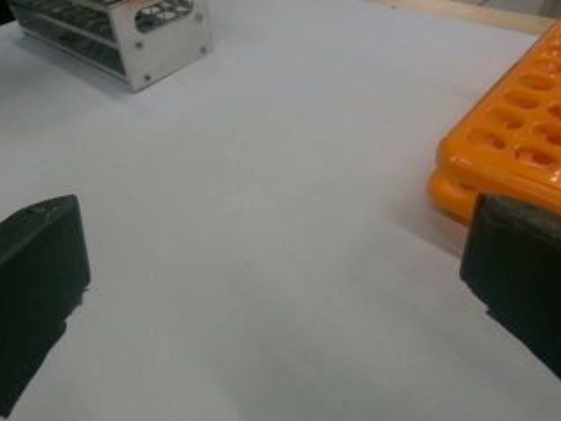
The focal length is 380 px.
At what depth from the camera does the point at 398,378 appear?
16.7 centimetres

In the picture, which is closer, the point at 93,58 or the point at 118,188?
the point at 118,188

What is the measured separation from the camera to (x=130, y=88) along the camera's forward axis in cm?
34.3

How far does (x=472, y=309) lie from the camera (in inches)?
7.43

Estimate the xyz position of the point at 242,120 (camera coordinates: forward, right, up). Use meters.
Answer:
(0.302, -0.031, 0.072)

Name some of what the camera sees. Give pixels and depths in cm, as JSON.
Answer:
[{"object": "orange rack", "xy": [551, 113], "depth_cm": 21.7}, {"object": "metal rack", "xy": [128, 34], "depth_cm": 30.7}]

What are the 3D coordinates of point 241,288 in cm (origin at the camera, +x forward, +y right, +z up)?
(19.7, -2.1, -4.1)

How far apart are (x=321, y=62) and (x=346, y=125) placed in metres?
0.102

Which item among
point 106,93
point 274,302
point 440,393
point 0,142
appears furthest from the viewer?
point 106,93

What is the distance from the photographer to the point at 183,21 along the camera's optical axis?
1.124 ft

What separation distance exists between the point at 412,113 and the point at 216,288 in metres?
0.205

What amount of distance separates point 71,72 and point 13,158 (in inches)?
5.36

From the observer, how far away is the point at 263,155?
0.889ft

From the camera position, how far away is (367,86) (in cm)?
32.9

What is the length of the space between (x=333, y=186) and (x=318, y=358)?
113 mm

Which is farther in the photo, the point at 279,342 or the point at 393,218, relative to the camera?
the point at 393,218

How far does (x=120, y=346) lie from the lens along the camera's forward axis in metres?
0.176

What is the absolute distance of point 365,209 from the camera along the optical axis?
0.234 metres
